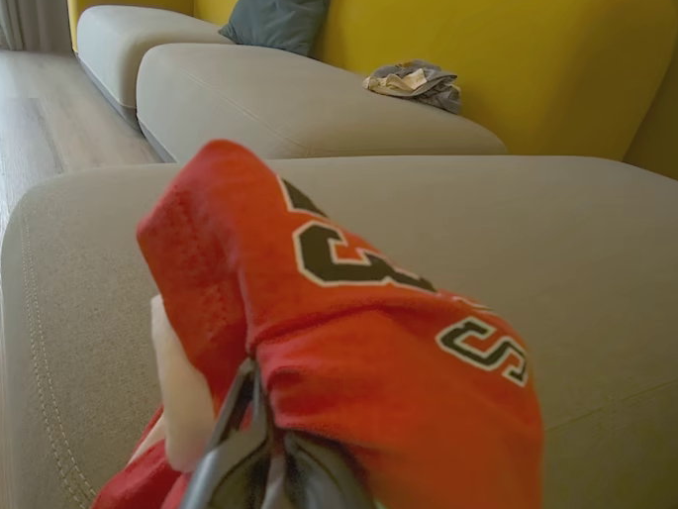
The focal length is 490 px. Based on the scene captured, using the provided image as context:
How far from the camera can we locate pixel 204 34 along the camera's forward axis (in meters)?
1.79

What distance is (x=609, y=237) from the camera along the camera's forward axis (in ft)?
1.91

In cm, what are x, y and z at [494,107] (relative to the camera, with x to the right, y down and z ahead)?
(34.0, -32.4, 116.7)

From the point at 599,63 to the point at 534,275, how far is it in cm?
79.3

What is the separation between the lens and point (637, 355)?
0.40m

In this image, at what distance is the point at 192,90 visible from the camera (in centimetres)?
119.9

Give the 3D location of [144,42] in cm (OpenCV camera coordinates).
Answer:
(-66.5, -72.7, 164.9)

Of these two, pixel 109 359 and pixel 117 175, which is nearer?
pixel 109 359

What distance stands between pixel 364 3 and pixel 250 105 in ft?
2.47

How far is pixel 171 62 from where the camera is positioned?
1.36 meters

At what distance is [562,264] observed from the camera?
1.632ft

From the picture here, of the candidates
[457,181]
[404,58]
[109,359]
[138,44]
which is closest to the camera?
[109,359]

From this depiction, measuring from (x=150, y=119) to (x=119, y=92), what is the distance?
346 millimetres

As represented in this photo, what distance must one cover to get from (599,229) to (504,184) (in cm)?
13.4

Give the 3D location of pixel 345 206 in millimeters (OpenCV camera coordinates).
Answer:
(6, -49, 519)

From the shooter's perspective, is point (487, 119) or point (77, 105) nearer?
point (487, 119)

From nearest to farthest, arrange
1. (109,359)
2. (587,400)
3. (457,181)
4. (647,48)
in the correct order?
(109,359), (587,400), (457,181), (647,48)

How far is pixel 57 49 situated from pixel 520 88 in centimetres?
311.5

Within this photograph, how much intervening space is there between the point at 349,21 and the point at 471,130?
2.530ft

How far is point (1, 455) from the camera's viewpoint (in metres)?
0.58

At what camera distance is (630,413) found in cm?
36.0

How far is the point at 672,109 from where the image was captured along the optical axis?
1161 millimetres

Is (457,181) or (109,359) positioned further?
(457,181)
